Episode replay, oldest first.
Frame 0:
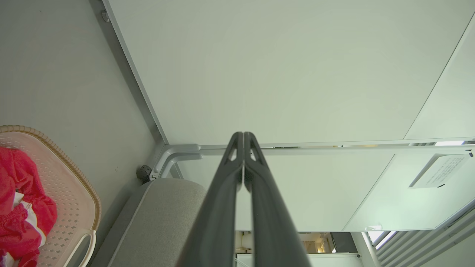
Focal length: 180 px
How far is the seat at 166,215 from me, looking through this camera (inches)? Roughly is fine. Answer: I'd estimate 23 in.
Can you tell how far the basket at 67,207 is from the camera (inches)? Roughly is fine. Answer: Close to 16 in.
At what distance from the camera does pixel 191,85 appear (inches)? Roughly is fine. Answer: About 28 in.
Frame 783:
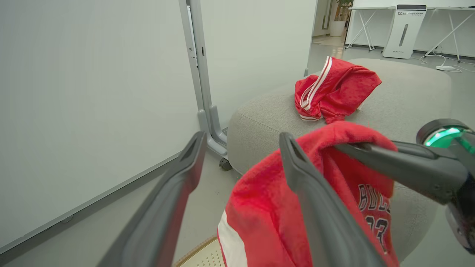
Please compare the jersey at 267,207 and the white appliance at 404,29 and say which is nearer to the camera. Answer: Going with the jersey.
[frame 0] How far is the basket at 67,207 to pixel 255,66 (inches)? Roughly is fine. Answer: It's about 26 in.
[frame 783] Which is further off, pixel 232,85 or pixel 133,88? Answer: It would be pixel 232,85.
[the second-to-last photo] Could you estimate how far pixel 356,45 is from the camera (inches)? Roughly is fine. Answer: I'd estimate 23 in.
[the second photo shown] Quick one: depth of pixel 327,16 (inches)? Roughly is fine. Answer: Roughly 164 in from the viewpoint.
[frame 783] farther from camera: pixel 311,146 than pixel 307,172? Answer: yep
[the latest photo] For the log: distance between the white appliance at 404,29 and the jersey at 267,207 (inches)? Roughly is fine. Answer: Around 147 in.
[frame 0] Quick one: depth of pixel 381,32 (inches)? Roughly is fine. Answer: Maybe 21 in.
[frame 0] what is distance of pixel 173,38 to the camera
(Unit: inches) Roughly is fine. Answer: About 24 in from the camera.
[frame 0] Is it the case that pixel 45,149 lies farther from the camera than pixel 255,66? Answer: nope
